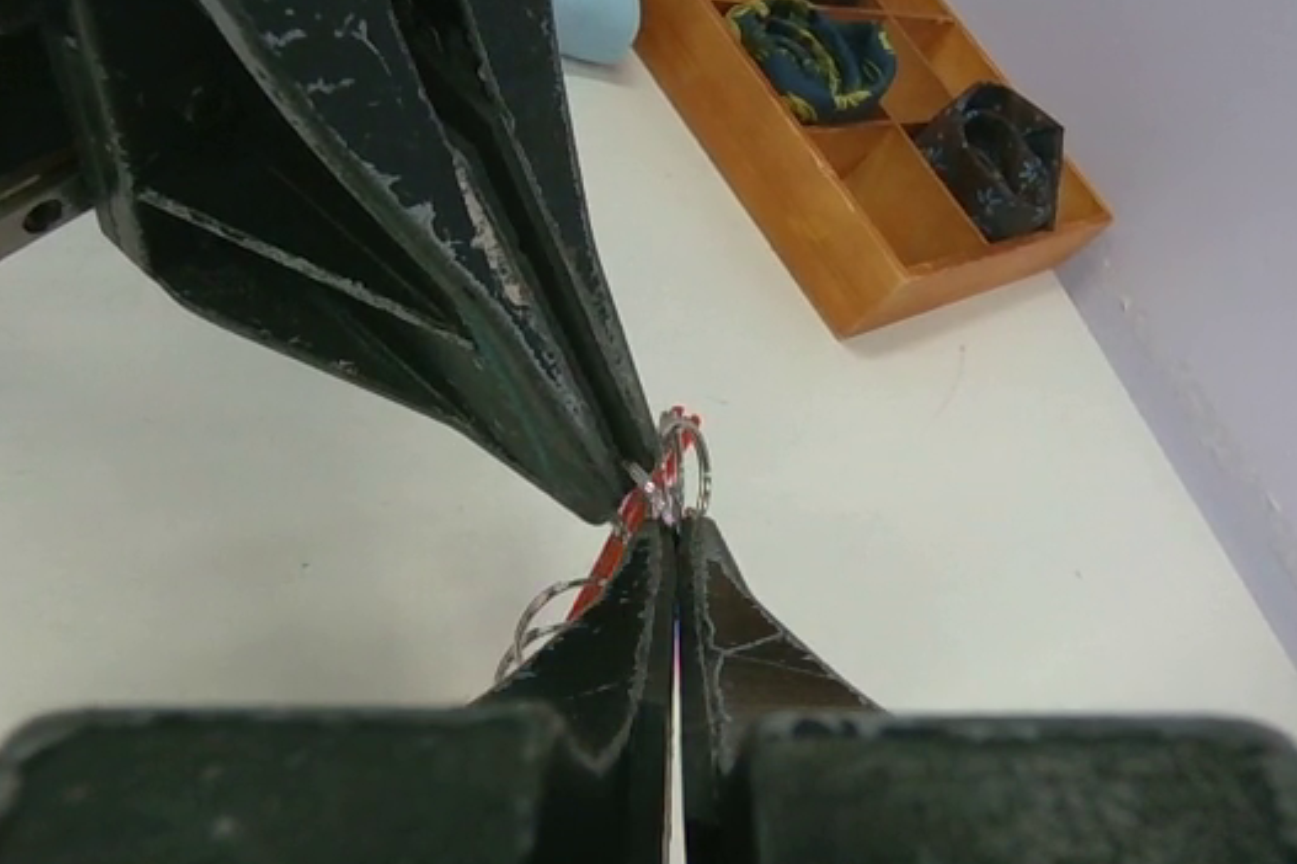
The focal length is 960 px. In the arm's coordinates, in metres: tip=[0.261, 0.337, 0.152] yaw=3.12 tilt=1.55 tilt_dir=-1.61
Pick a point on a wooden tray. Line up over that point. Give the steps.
Wooden tray: at (865, 225)
Going straight down, the gripper lands at: (382, 782)
Gap right in the image ≈ 0.152 m
Gap up in the image ≈ 0.252 m
Image right, in the arm's axes = (cos(yaw), sin(yaw)) = (cos(3.12), sin(3.12)) = (-1.000, 0.022)
Image up, in the arm's axes = (-sin(yaw), cos(yaw)) = (-0.022, -1.000)
Move = gap right · image right + gap up · image up = 0.152 · (-1.000, 0.022) + 0.252 · (-0.022, -1.000) = (-0.158, -0.249) m
Target = tip + move = (0.261, 0.337) + (-0.158, -0.249) = (0.103, 0.088) m
Length of the move = √((-0.158)² + (-0.249)²) = 0.295 m
Already lined up (within 0.02 m)? 0.295 ≥ 0.02, so no
